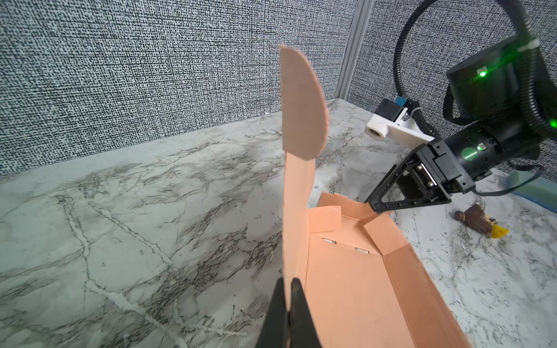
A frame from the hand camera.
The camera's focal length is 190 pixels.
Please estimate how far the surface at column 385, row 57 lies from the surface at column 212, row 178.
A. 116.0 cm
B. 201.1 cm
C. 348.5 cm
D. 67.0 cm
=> D
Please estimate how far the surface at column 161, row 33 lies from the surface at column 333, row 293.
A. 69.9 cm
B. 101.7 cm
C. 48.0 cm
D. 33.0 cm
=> C
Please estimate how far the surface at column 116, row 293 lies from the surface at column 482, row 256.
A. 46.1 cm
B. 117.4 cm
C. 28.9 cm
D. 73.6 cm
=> A
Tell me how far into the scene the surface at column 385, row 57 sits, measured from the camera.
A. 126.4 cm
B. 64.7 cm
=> B
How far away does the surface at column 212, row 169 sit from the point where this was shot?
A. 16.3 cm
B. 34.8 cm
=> B
